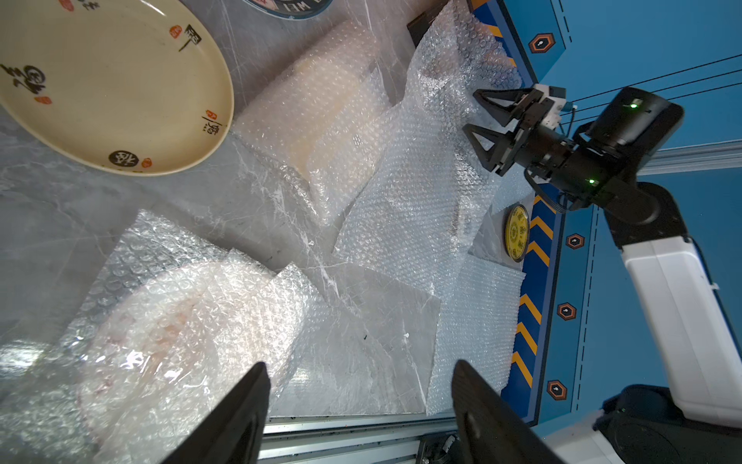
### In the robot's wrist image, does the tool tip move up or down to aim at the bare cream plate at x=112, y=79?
up

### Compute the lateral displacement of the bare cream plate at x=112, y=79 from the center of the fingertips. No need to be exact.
left: 20 cm

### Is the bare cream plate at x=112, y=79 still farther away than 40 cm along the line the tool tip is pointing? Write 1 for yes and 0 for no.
0

